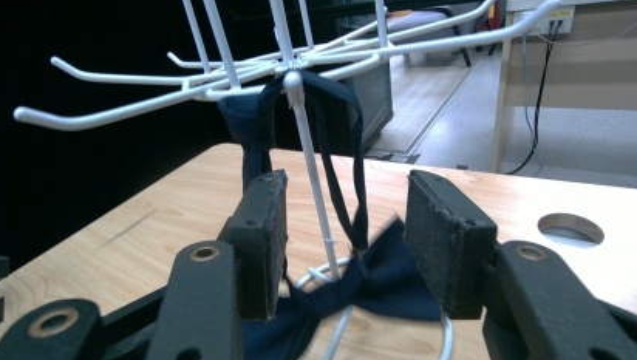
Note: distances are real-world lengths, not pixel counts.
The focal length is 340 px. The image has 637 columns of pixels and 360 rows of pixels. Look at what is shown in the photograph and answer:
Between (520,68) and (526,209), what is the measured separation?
3.633ft

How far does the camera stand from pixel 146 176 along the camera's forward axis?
3.965ft

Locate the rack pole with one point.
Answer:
[303, 127]

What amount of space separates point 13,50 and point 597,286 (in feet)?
4.001

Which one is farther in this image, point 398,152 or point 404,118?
point 404,118

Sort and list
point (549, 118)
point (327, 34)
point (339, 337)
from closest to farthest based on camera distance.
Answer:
point (339, 337) < point (327, 34) < point (549, 118)

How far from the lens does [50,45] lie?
912 mm

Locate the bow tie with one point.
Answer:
(381, 286)

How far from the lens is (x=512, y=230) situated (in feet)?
1.038

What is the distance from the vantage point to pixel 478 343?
9.14 inches

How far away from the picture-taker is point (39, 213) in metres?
0.945

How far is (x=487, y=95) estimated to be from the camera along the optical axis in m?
2.252

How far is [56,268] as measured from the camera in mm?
396

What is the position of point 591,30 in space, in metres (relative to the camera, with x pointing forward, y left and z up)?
(1.065, -0.875, 0.481)

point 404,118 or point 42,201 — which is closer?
point 42,201

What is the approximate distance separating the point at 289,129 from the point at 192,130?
0.401 metres

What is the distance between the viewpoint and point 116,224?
1.486ft

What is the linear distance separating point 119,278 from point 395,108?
2.200 meters

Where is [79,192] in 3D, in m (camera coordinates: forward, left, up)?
(1.026, 0.731, -0.038)
